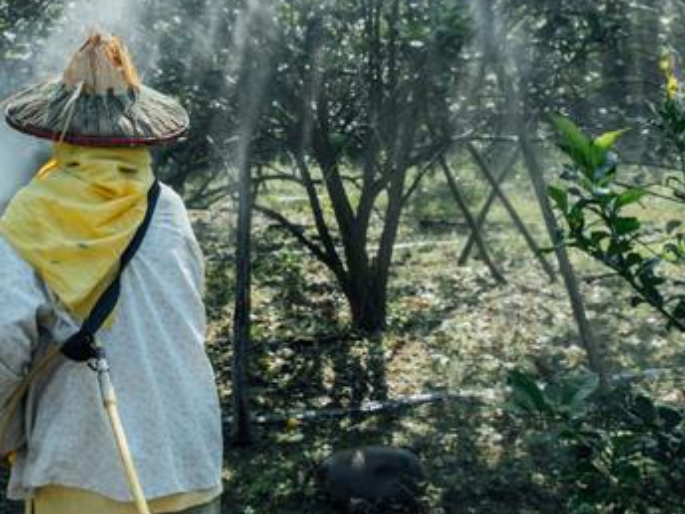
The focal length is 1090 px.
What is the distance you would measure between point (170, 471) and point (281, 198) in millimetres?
11154

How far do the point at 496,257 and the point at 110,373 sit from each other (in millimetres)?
7813

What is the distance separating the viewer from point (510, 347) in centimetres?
725

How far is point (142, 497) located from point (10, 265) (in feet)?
2.02

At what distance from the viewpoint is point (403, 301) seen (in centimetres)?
842

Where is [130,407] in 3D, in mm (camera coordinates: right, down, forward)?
(-504, 355, 2612)

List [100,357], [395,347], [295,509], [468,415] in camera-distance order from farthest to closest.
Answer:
[395,347] → [468,415] → [295,509] → [100,357]

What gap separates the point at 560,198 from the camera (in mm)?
2916

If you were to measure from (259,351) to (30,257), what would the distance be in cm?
457

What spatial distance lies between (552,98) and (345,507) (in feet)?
8.85

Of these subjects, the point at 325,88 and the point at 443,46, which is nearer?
the point at 443,46

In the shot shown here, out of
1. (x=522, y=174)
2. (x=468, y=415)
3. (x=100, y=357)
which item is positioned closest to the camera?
(x=100, y=357)

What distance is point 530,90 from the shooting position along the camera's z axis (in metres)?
6.08

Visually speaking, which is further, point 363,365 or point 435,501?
point 363,365

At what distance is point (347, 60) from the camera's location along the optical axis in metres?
6.23

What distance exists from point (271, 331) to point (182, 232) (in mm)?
4765

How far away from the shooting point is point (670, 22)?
227 inches

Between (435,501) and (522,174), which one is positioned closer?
(435,501)

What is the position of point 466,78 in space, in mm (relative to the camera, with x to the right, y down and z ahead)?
(719, -1031, 6243)

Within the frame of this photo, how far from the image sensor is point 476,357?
7014 millimetres

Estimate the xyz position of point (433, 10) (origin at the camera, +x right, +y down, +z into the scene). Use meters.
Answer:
(0.40, -1.08, 4.71)

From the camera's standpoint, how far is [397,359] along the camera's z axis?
6.97m

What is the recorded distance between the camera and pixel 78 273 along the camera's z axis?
2.55 m
